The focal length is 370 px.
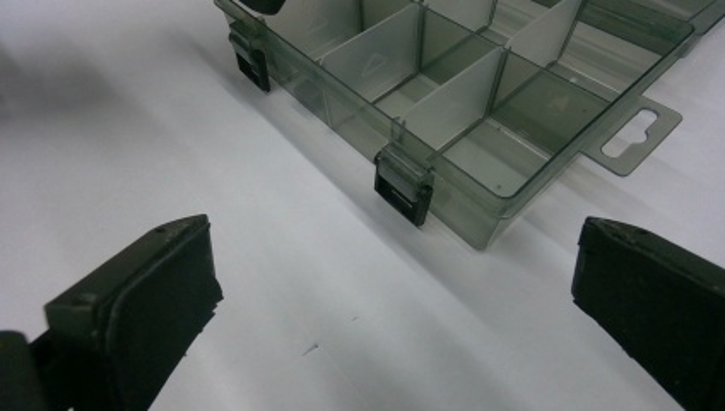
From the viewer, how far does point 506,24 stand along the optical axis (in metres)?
0.22

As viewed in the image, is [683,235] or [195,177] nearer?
[683,235]

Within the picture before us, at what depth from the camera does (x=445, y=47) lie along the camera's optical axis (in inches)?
7.18

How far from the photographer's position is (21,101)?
0.22m

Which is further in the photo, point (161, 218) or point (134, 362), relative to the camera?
point (161, 218)

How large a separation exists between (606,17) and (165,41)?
0.26 metres

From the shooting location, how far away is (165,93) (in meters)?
0.22

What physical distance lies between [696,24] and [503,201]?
0.13 meters

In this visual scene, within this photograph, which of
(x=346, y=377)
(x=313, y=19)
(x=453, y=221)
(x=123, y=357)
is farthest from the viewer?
(x=313, y=19)

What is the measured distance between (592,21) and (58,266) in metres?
0.28

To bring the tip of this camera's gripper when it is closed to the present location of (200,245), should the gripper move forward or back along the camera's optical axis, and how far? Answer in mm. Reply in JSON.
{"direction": "back", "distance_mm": 31}

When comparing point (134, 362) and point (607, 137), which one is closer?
point (134, 362)

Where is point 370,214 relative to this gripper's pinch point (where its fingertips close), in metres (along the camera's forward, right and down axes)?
(0.052, -0.005, -0.002)

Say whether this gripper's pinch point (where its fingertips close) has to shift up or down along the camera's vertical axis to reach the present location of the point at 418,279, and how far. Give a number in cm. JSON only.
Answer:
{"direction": "down", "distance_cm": 2.3}

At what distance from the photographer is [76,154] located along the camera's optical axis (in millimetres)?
194

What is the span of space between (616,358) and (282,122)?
177mm

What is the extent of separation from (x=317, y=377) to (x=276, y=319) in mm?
27

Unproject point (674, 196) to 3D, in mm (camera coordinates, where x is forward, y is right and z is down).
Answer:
(160, 135, -4)

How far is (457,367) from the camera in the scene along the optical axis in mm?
129

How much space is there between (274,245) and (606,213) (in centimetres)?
14.2

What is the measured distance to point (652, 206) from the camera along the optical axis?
158mm

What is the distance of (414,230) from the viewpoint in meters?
0.16

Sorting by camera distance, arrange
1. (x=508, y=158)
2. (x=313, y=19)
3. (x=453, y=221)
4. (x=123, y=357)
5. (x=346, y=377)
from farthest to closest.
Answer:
1. (x=313, y=19)
2. (x=508, y=158)
3. (x=453, y=221)
4. (x=346, y=377)
5. (x=123, y=357)

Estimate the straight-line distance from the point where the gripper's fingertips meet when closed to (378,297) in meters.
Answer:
0.04

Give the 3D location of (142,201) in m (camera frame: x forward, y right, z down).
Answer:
(0.175, -0.104, -0.002)

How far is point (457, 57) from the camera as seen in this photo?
180 mm

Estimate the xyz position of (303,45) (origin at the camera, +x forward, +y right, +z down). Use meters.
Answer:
(0.206, -0.032, -0.088)
